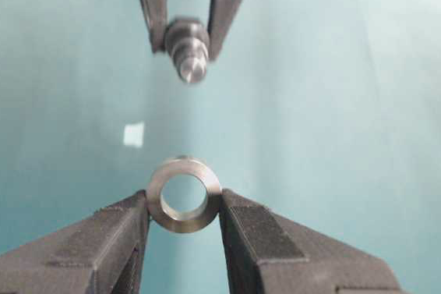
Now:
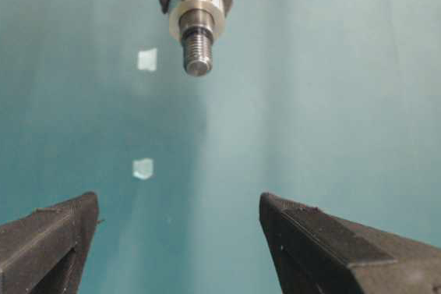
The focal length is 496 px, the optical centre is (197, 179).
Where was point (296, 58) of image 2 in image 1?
[285, 120]
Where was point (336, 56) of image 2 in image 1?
[326, 121]
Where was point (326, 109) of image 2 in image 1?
[316, 173]
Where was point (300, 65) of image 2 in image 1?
[289, 128]
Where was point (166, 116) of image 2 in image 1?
[148, 174]
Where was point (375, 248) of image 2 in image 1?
on the gripper
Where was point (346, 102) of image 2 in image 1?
[337, 167]
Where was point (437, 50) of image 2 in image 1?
[426, 119]
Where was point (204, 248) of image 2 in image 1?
out of view
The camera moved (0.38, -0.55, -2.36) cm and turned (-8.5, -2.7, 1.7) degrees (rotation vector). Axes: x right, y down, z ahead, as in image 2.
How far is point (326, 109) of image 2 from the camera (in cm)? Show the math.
In image 1: (316, 173)
Lens distortion: small
With the camera's turn undone = (316, 173) rotated by (8.5, 2.7, -1.7) degrees = (342, 94)
Parallax in x = 342 - 326 = 16 px
Pixels from centre = 342 - 197 = 145 px
Depth = (focal length · move right - pixels from centre · move ahead) / parallax = (496 · 0.38 - 145 · (-2.36)) / 16 = (188.48 - (-342.2)) / 16 = 530.68 / 16 = 33.2 cm
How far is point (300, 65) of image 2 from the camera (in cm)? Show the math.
In image 1: (289, 128)
Lens distortion: small
With the camera's turn undone = (289, 128) rotated by (8.5, 2.7, -1.7) degrees = (314, 48)
Parallax in y = 48 - 65 = -17 px
Pixels from centre = 48 - 179 = -131 px
Depth = (focal length · move down - pixels from centre · move ahead) / parallax = (496 · (-0.55) - (-131) · (-2.36)) / (-17) = (-272.8 - 309.16) / (-17) = -581.96 / (-17) = 34.2 cm
